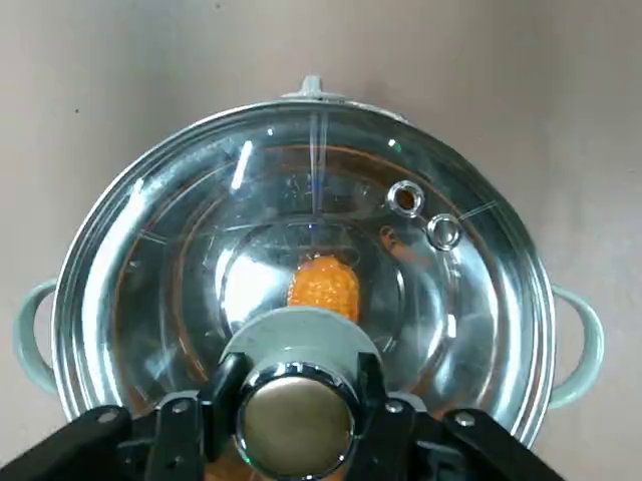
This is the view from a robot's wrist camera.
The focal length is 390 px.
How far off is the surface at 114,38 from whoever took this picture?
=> 0.305 metres
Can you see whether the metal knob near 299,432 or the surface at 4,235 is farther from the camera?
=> the surface at 4,235
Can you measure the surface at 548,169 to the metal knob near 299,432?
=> 0.297 metres
